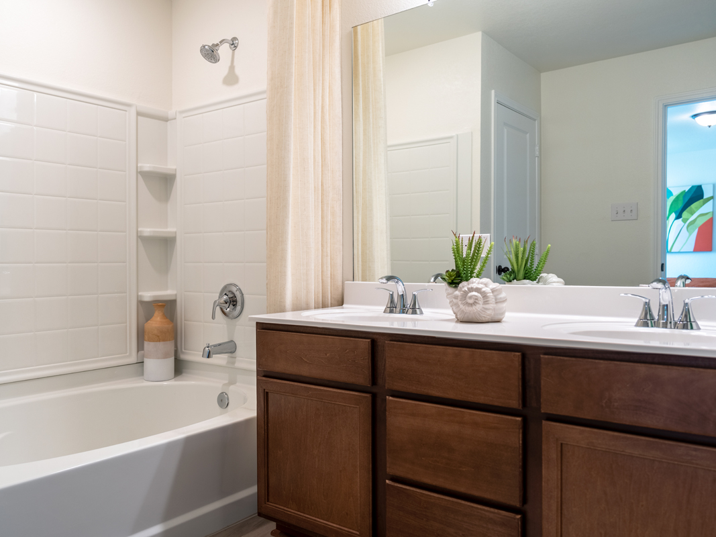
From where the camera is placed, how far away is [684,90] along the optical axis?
1631 mm

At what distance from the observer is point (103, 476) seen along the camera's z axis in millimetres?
1595

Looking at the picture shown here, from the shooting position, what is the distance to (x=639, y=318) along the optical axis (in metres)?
1.53

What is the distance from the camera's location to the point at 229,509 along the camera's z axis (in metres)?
1.95

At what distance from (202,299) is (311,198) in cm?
95

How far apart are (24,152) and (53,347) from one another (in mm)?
860

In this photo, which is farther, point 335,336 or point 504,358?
point 335,336

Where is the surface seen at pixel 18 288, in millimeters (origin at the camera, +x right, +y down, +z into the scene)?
(-1447, 84, 2221)

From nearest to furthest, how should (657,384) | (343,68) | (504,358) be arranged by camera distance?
(657,384), (504,358), (343,68)

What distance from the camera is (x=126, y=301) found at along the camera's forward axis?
2607 millimetres

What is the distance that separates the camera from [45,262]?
2306 millimetres

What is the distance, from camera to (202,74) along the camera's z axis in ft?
8.85

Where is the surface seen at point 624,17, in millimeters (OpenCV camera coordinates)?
(856, -808, 1710)

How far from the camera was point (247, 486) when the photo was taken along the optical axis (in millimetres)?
2038

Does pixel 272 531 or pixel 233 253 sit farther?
pixel 233 253

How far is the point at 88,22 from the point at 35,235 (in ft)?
3.43

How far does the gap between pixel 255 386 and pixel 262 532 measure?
687mm

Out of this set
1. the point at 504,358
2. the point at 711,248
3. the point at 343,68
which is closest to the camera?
the point at 504,358

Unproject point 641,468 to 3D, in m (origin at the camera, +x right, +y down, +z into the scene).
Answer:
(0.60, 0.42, 1.12)

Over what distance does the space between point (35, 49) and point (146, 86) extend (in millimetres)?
532

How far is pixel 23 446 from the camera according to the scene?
211 centimetres

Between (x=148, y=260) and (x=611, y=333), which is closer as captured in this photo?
(x=611, y=333)

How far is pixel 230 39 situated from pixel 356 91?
0.75 meters
